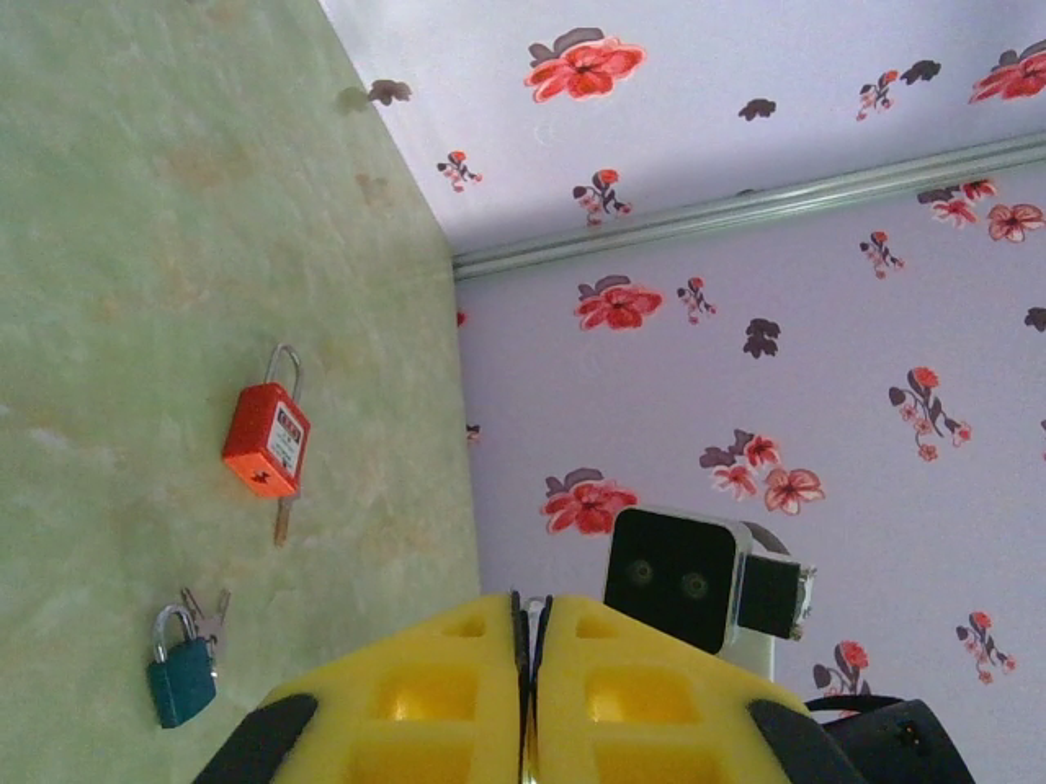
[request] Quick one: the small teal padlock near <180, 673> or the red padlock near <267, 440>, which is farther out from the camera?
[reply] red padlock
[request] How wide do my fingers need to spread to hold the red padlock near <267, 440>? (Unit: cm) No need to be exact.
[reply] 4
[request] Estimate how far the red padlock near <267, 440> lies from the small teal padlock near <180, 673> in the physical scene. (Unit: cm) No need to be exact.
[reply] 11
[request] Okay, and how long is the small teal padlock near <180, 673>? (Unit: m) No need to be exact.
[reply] 0.04
